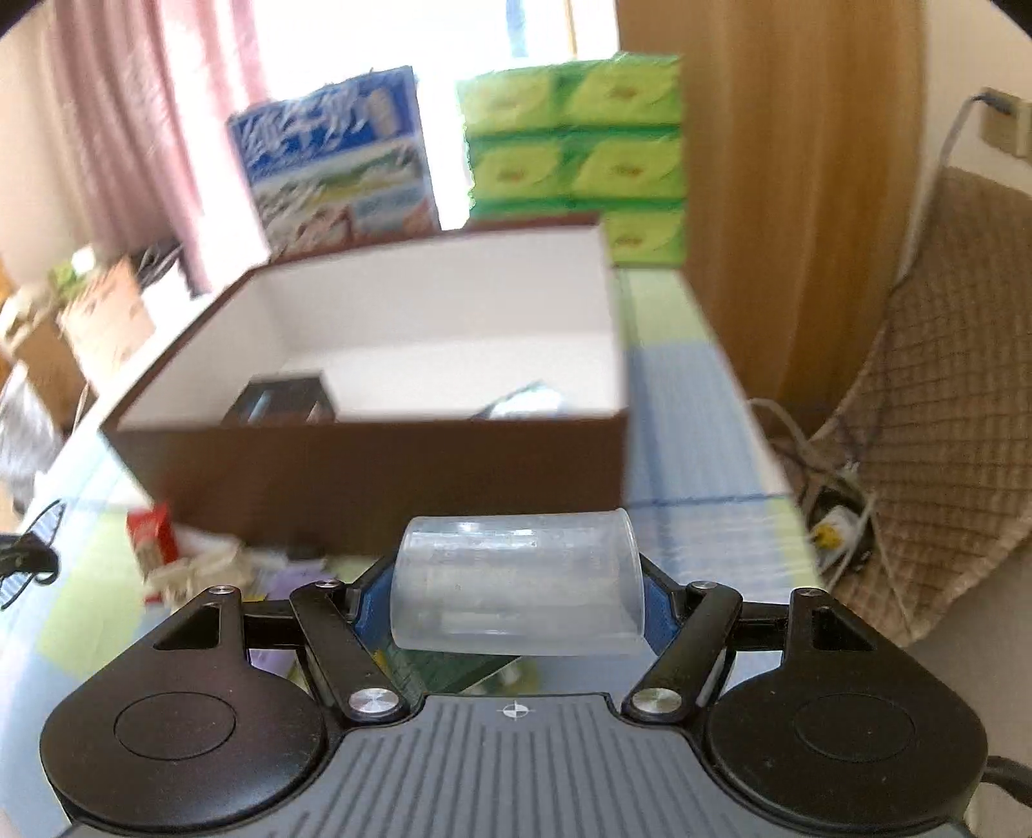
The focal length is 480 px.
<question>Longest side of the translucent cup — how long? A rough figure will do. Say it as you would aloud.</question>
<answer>Six centimetres</answer>
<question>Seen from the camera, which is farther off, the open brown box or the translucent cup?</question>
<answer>The open brown box</answer>
